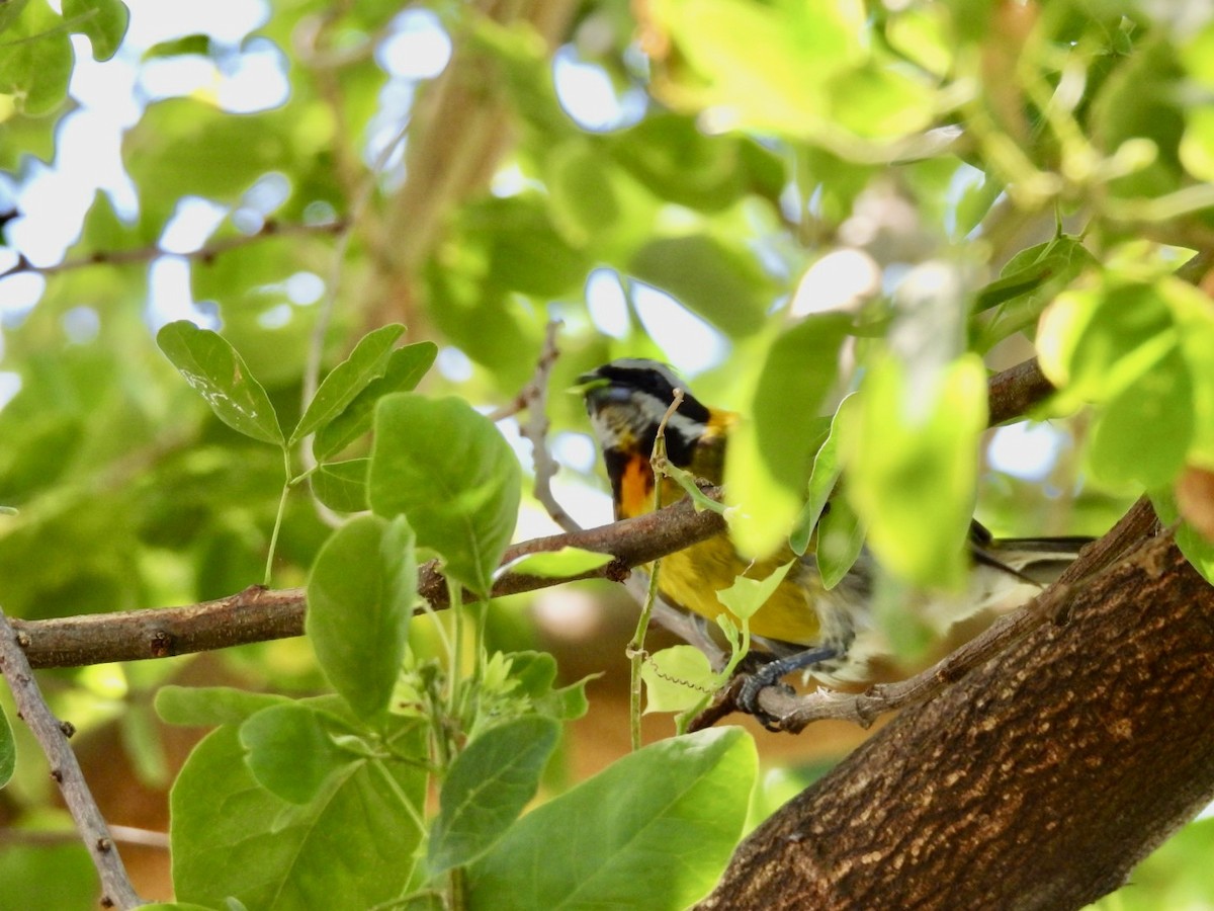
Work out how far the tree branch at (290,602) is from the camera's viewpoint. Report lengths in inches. Around 22.5 inches
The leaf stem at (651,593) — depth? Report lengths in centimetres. Around 54.1 centimetres
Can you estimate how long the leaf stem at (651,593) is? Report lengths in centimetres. Around 10.0 centimetres
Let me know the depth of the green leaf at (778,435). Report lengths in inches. Around 16.3 inches
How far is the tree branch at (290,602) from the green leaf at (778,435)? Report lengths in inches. Around 8.1 inches
